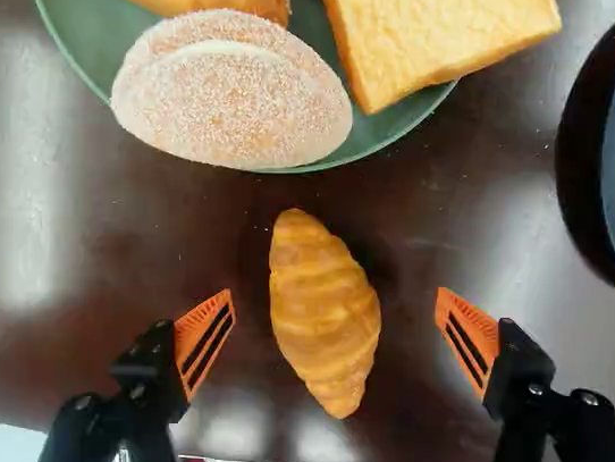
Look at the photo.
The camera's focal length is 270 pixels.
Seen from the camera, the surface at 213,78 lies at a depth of 4in.
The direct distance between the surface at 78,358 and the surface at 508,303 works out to 13in.
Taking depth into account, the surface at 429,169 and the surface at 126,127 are 7in apart.
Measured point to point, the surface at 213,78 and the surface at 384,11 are 4in apart.
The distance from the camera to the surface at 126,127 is 5in.
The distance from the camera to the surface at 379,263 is 7in.
